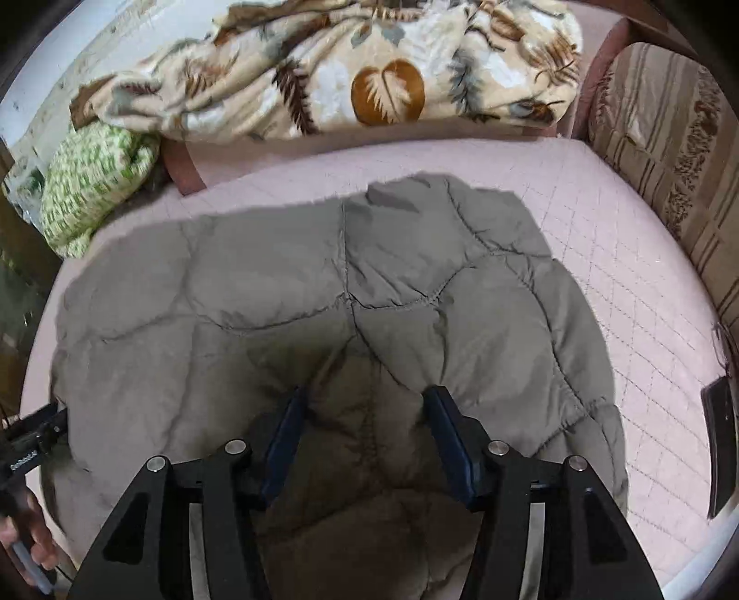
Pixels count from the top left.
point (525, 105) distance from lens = 28.5 centimetres
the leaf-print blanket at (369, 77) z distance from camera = 30.3 centimetres
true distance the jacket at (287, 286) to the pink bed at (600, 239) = 33.7 centimetres
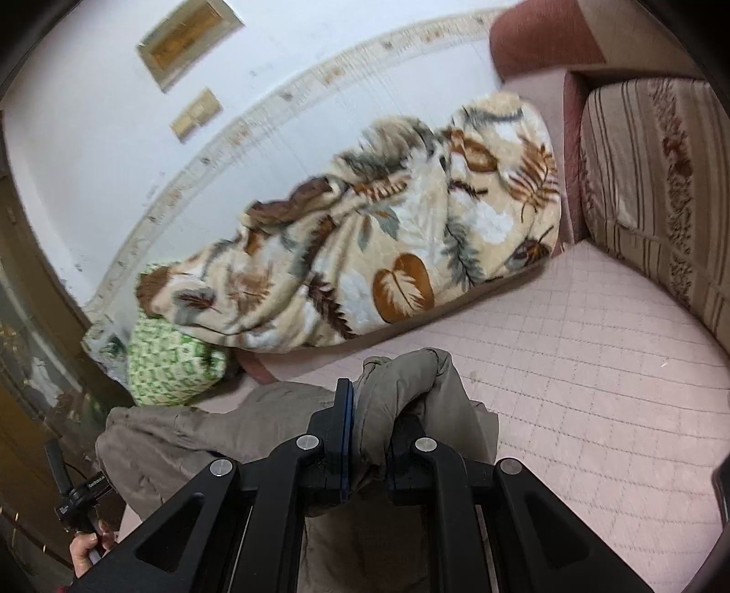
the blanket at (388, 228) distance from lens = 47.9 centimetres
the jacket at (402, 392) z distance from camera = 10.1 centimetres
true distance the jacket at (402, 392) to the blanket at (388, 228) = 42.0 centimetres
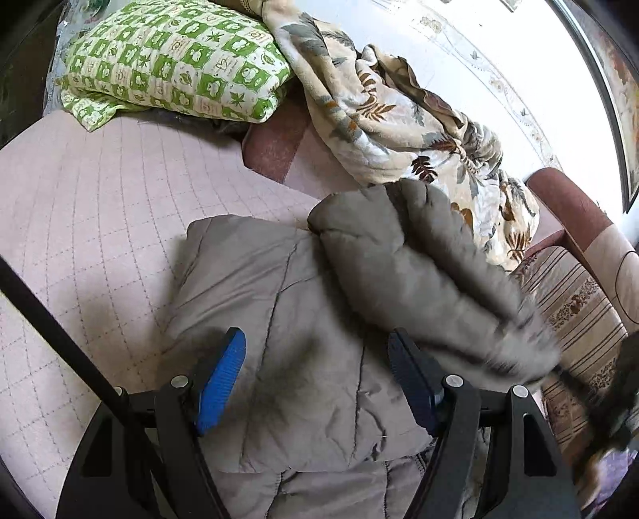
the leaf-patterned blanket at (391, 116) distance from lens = 41.6 centimetres
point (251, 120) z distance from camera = 31.3 centimetres
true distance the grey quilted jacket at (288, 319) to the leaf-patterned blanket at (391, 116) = 45.8 centimetres
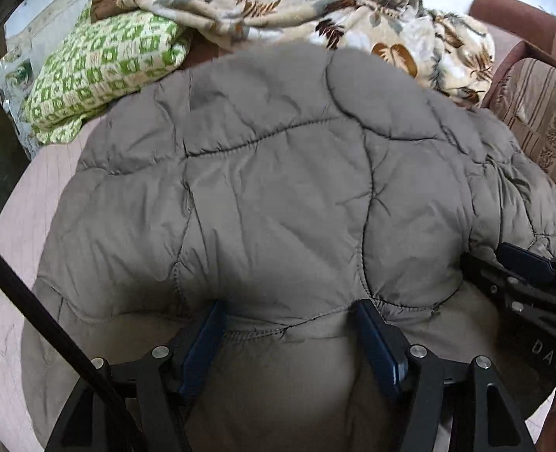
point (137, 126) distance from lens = 14.0 centimetres
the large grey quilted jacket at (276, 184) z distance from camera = 11.2 centimetres
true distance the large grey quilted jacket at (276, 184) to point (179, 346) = 8.2 centimetres
